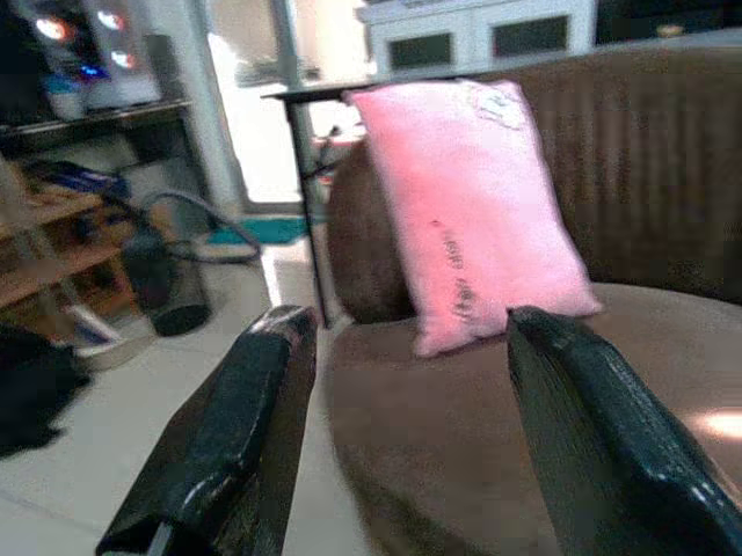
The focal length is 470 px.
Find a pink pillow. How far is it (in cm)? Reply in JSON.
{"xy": [485, 243], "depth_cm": 59.9}
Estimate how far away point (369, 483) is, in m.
0.541
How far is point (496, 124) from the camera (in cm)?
64.8
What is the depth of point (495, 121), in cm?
65.0
